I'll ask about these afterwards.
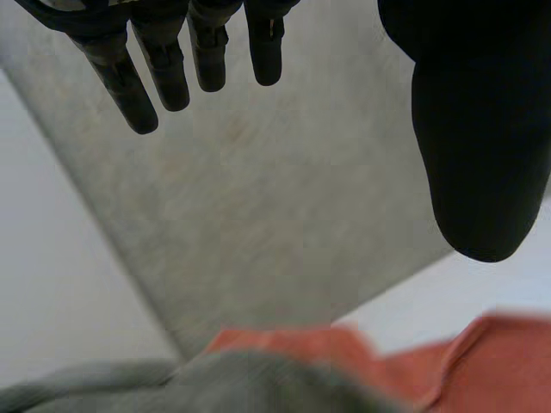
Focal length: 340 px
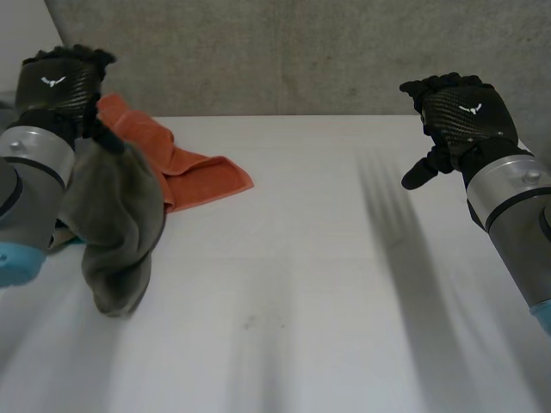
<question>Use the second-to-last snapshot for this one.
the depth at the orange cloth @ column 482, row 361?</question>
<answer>342 mm.</answer>
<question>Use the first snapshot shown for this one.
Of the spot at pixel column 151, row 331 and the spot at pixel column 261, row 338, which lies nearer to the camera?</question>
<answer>The spot at pixel column 261, row 338.</answer>
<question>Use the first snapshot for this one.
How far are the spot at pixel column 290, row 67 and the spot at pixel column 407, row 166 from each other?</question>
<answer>284 mm.</answer>
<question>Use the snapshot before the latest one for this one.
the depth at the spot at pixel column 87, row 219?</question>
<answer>609 mm.</answer>
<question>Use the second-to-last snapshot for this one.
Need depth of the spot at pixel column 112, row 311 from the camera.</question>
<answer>575 mm.</answer>
